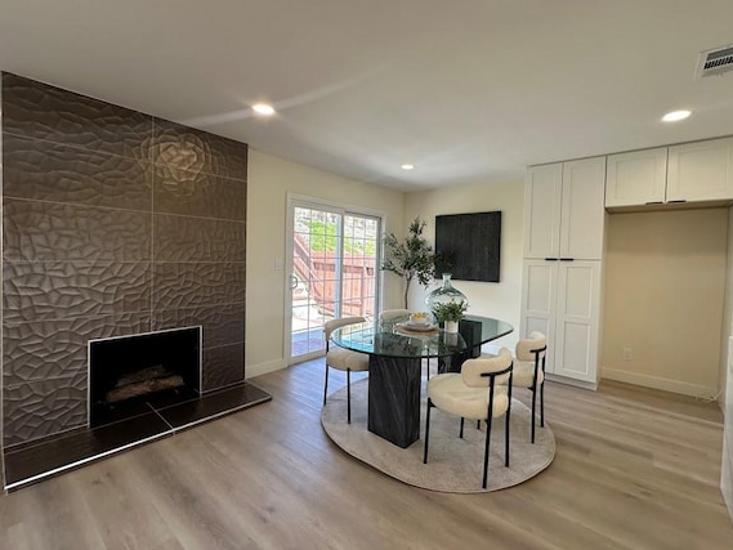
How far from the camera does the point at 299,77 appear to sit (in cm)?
206

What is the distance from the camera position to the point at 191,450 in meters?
2.35

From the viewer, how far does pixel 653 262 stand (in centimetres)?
356

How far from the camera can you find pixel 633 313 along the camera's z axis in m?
3.70

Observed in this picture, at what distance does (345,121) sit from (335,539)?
272 cm

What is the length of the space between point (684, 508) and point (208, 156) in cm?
421

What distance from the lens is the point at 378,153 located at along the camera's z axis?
352 centimetres

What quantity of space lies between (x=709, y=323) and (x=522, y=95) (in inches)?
120

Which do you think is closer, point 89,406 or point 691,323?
point 89,406

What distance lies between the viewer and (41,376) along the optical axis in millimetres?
2373

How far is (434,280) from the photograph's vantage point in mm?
5251

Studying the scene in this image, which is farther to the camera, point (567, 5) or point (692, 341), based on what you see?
point (692, 341)

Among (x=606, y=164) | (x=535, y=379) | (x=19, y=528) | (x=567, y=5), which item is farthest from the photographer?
(x=606, y=164)

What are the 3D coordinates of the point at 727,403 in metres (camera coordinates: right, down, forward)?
(2.14, 0.76, 2.02)

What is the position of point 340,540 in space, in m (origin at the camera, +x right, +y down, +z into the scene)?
(-0.12, 1.26, 1.65)

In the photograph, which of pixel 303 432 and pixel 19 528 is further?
pixel 303 432

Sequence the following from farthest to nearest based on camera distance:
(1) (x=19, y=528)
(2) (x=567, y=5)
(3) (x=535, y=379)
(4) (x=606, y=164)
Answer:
(4) (x=606, y=164)
(3) (x=535, y=379)
(1) (x=19, y=528)
(2) (x=567, y=5)

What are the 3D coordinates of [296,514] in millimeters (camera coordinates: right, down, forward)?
(-362, 1248, 1804)

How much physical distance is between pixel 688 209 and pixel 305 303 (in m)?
4.20

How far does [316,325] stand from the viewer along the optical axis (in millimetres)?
4452

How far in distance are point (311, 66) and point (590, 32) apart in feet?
4.70

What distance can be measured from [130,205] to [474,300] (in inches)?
165

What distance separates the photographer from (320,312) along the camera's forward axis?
4.48 metres
